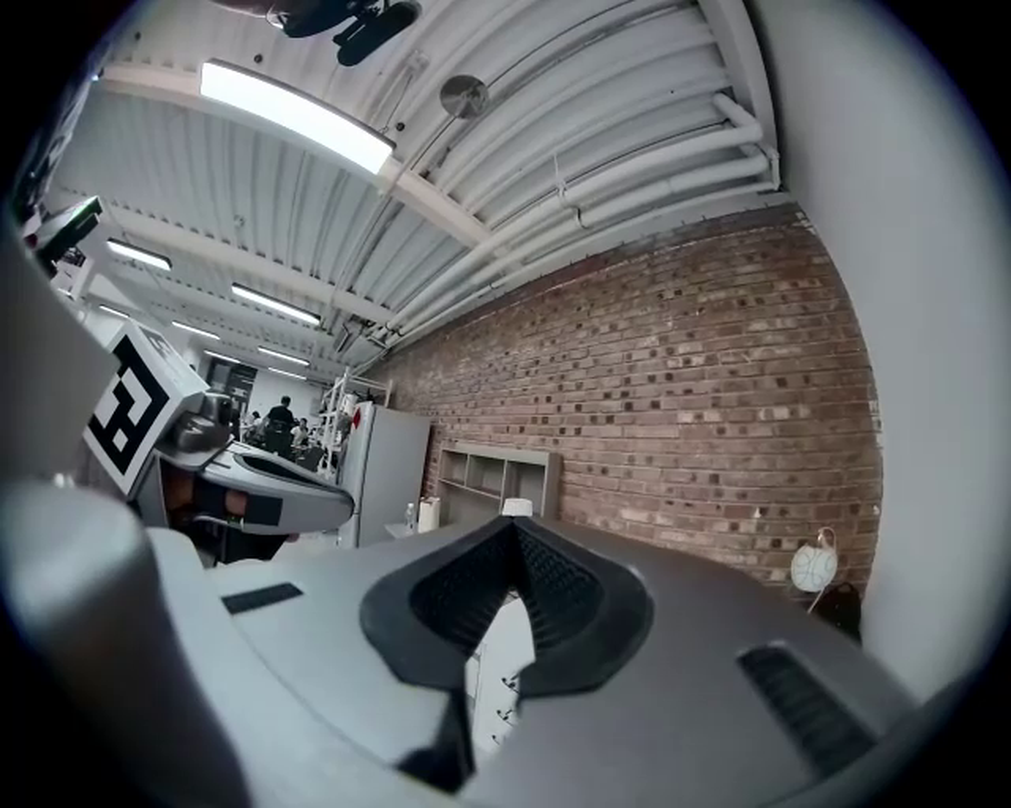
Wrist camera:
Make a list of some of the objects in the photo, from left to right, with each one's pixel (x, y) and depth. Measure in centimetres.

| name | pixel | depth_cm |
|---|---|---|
| gray refrigerator | [383, 464] | 160.8 |
| white paper roll | [428, 516] | 129.5 |
| gray shelf unit | [474, 482] | 138.8 |

